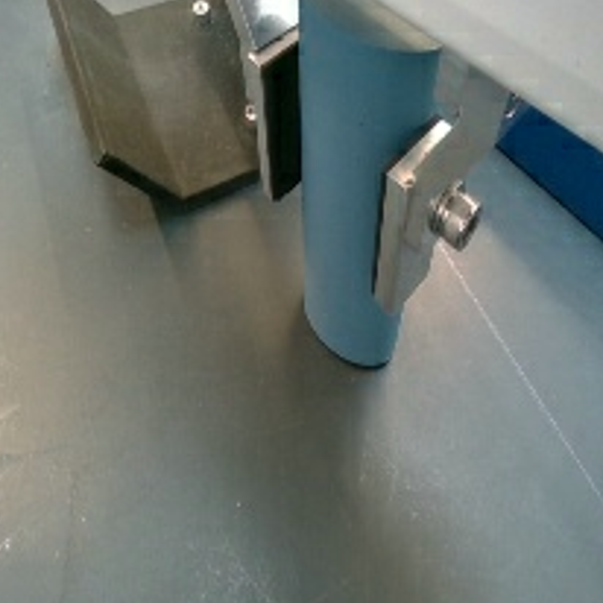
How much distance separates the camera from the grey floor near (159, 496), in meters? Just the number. 0.158
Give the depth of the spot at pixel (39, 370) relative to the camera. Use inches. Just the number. 7.0
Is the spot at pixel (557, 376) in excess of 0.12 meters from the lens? Yep
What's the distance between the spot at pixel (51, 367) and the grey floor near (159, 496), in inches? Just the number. 2.4
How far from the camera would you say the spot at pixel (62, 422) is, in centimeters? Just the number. 16.9
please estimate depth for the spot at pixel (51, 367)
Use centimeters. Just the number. 17.8
